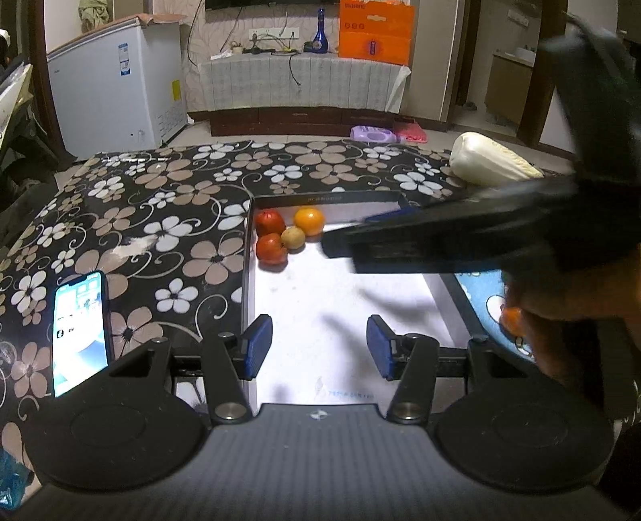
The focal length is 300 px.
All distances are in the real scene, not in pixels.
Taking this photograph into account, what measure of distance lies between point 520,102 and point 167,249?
329.9 centimetres

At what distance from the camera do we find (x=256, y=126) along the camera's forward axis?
5.576ft

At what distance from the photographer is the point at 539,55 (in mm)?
1622

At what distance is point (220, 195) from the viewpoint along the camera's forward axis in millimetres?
397

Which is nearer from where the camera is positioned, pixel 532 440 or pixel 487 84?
pixel 532 440

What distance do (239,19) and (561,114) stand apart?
2.787 m

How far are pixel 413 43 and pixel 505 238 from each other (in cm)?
218.1

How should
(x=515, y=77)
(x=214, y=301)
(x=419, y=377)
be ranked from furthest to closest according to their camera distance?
(x=515, y=77), (x=214, y=301), (x=419, y=377)

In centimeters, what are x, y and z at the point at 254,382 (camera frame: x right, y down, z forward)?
(-4.9, 9.1, 20.7)

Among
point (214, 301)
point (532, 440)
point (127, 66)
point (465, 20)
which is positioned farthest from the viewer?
point (465, 20)

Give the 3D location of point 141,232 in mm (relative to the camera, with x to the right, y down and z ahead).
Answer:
(-228, -35, 333)

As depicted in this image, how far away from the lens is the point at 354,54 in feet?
4.604

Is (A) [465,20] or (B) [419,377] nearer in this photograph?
(B) [419,377]

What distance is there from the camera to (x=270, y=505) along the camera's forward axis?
0.036 m

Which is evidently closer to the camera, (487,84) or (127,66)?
(127,66)

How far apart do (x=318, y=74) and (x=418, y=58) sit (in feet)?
2.677

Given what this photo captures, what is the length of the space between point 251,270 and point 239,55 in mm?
1842

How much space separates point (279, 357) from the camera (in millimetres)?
226

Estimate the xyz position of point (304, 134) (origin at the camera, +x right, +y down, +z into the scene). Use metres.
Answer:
(-0.101, -0.771, 1.724)

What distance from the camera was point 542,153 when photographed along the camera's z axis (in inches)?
82.28

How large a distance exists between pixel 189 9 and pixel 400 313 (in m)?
2.314

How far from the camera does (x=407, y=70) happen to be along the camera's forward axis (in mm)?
1403

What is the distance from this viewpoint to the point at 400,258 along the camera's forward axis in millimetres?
125
